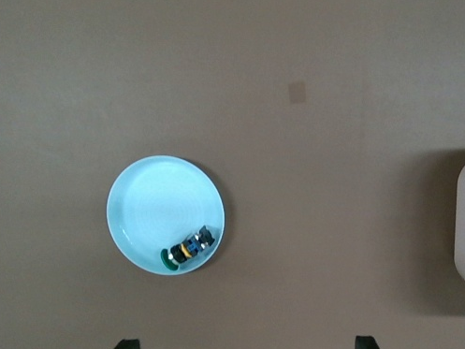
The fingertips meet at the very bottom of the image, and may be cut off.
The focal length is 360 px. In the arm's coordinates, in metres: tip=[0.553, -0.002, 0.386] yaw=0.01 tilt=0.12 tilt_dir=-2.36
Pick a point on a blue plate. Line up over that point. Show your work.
Blue plate: pixel (163, 198)
Where the gripper would land: (289, 204)
Gap right in the picture ≈ -0.195 m
Gap up in the picture ≈ 0.011 m
Picture right, in the arm's axes = (cos(yaw), sin(yaw)) = (cos(0.01), sin(0.01)) = (1.000, 0.010)
Picture up, in the arm's axes = (-sin(yaw), cos(yaw)) = (-0.010, 1.000)
Move = gap right × picture right + gap up × picture up = -0.195 × (1.000, 0.010) + 0.011 × (-0.010, 1.000) = (-0.195, 0.009) m
Target = tip + move = (0.553, -0.002) + (-0.195, 0.009) = (0.358, 0.007) m
Length of the move = √((-0.195)² + 0.009²) = 0.195 m
Lined up before the move (within 0.02 m)? 0.195 ≥ 0.02, so no
